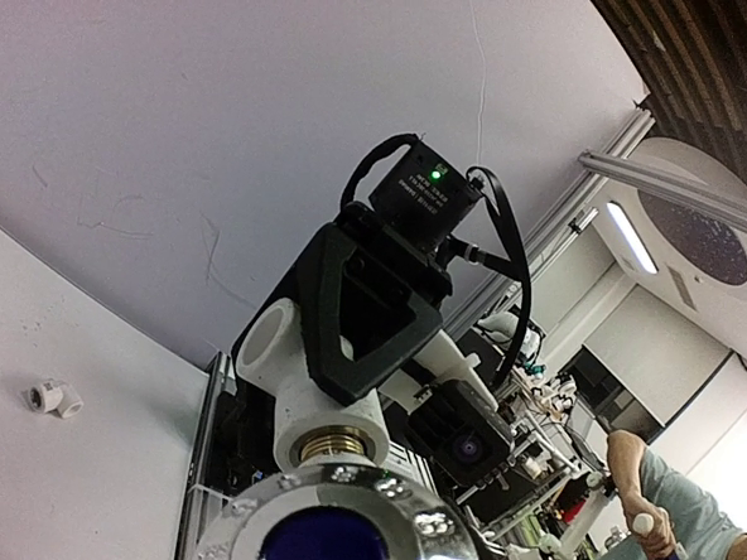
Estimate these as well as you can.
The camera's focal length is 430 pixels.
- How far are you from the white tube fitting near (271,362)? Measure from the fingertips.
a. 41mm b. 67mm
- b. 67mm
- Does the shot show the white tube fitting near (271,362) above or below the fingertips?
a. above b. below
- a. above
